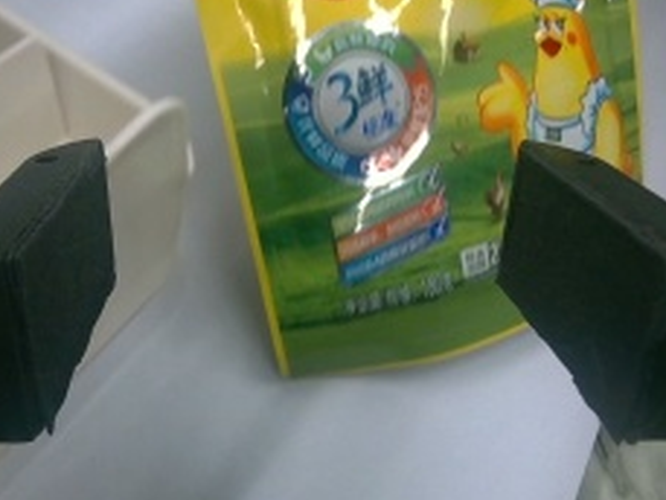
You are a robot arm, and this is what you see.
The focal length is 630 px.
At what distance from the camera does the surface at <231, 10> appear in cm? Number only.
16.0
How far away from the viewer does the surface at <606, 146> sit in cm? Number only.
20.3
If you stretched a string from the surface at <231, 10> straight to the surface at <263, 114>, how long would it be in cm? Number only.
2.8
